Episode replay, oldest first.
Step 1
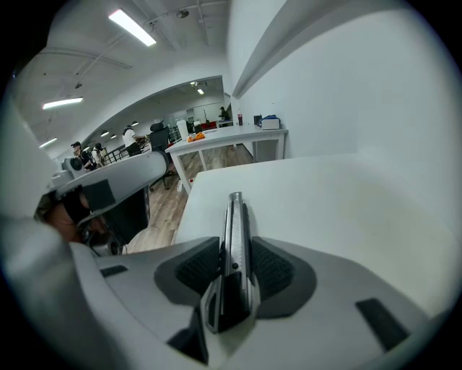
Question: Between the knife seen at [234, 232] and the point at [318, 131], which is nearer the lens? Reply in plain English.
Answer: The knife seen at [234, 232] is closest.

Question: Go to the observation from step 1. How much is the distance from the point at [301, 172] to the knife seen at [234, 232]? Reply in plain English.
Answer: Somewhere around 200 mm.

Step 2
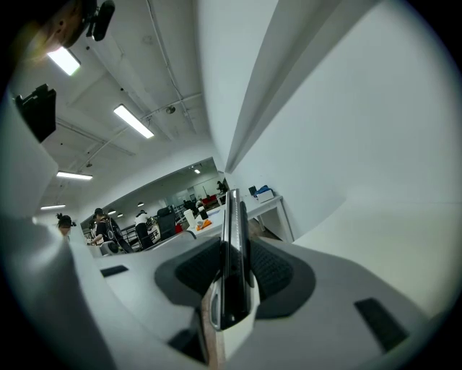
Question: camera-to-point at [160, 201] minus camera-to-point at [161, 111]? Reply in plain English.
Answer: 2391 mm farther.

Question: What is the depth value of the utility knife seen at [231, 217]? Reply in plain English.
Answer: Maybe 121 mm.

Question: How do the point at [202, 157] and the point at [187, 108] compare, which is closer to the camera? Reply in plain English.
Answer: The point at [187, 108] is in front.

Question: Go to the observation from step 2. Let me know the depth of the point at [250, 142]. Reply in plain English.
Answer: 1166 mm or so.

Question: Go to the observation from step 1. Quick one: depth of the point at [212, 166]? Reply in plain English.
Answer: That's 2362 mm.

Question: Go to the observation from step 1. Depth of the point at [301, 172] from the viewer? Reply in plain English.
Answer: 218 mm.

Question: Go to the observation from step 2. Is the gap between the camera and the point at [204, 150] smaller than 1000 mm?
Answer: No

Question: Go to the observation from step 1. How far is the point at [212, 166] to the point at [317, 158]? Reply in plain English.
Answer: Around 2225 mm, point to point.

